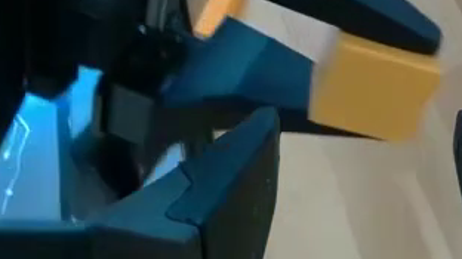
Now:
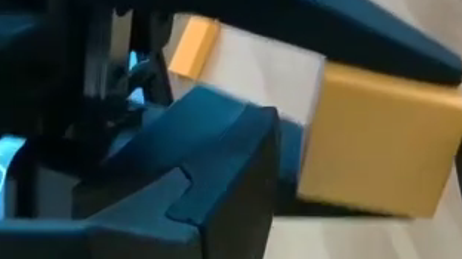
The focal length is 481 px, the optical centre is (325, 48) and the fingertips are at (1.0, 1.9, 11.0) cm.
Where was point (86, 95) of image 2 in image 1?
[147, 28]
